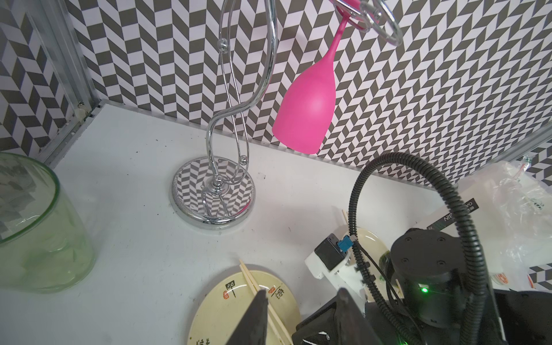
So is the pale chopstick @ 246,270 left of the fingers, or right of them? Left, judging by the image.
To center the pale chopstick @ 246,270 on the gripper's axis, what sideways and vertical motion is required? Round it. Move the gripper 3 inches to the left and 7 inches down.
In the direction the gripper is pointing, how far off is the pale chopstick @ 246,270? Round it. 6 inches.
